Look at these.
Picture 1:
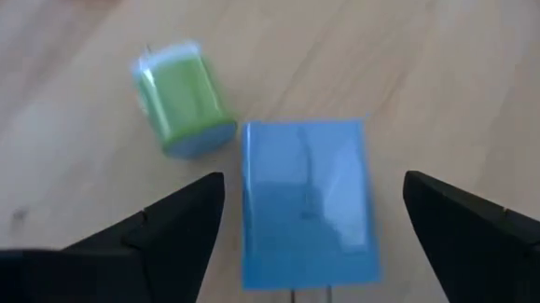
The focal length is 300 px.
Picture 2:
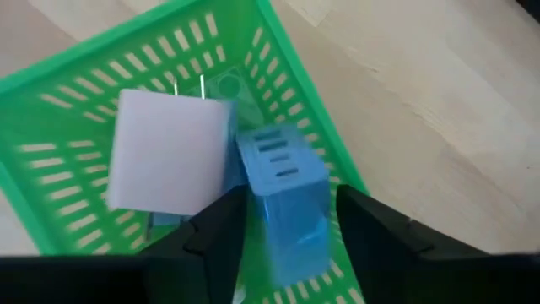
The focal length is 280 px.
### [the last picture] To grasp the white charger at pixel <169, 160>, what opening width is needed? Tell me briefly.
The estimated width of the white charger at pixel <169, 160> is 4.1 centimetres.

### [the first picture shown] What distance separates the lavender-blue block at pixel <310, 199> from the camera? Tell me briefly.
The lavender-blue block at pixel <310, 199> appears at a camera distance of 10.1 centimetres.

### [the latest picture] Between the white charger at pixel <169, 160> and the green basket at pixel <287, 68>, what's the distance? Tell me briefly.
Straight-line distance, the white charger at pixel <169, 160> to the green basket at pixel <287, 68>: 5.7 centimetres.

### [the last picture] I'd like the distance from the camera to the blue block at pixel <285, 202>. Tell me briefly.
The blue block at pixel <285, 202> lies at roughly 9.3 centimetres from the camera.

